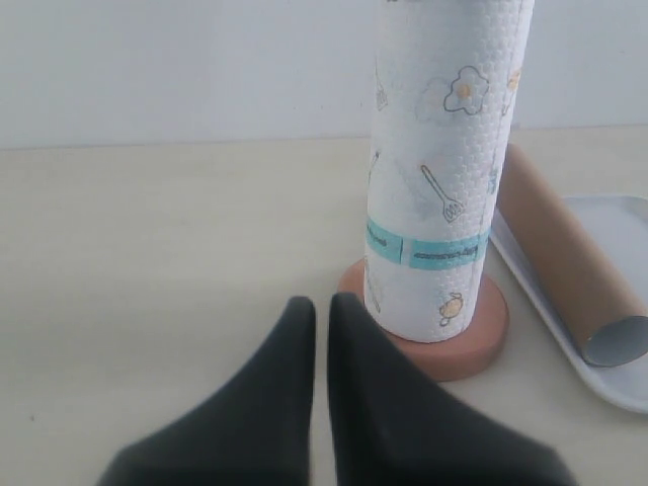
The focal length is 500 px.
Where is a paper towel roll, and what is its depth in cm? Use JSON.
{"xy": [449, 55], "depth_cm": 22.3}
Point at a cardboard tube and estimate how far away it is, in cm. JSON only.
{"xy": [601, 313], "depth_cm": 33.5}
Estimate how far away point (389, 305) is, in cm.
32.5
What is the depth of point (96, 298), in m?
0.409
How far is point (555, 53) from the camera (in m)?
0.650
